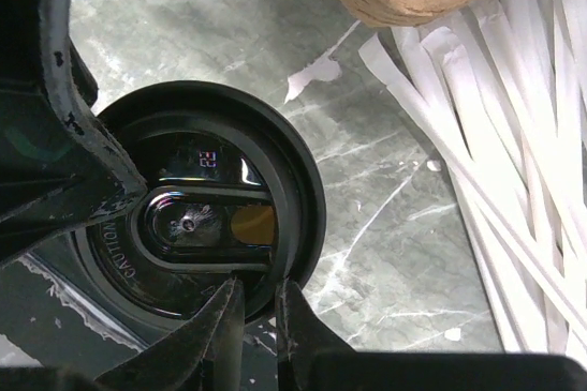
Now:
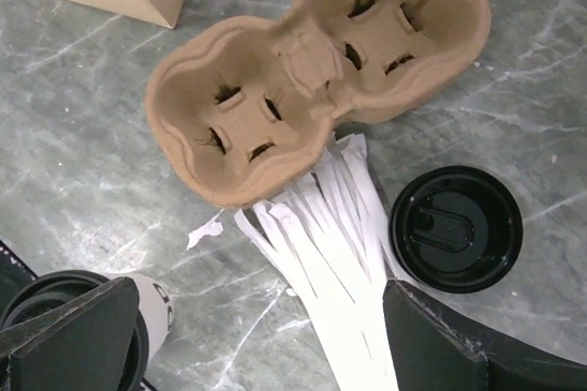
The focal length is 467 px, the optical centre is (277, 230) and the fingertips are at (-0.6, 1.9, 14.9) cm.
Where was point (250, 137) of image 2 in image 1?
out of view
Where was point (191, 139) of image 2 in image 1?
out of view
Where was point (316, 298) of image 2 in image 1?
[471, 161]
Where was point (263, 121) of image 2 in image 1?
out of view
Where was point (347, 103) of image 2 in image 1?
out of view
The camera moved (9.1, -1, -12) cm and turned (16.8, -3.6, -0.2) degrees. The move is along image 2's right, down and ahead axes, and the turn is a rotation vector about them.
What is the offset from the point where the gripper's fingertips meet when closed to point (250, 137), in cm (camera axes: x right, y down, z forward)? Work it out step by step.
In image 1: out of view, so can't triangulate
Depth by eye ~ 32.6 cm
Right of the camera = (x - centre x) * depth / focal length = (250 - 277) * 32.6 / 467 = -1.9 cm
Down from the camera = (y - centre y) * depth / focal length = (137 - 230) * 32.6 / 467 = -6.5 cm
From the fingertips = (right, down, depth) - fingertips = (-1.9, -6.5, 32.6) - (-0.6, 1.9, 14.9) = (-1.3, -8.4, 17.7) cm
Between the fingers? no
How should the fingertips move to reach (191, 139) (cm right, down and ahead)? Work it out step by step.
In image 1: out of view, so can't triangulate
Depth by eye ~ 29.8 cm
Right of the camera = (x - centre x) * depth / focal length = (191 - 277) * 29.8 / 467 = -5.5 cm
Down from the camera = (y - centre y) * depth / focal length = (139 - 230) * 29.8 / 467 = -5.8 cm
From the fingertips = (right, down, depth) - fingertips = (-5.5, -5.8, 29.8) - (-0.6, 1.9, 14.9) = (-4.9, -7.7, 14.9) cm
Between the fingers? no
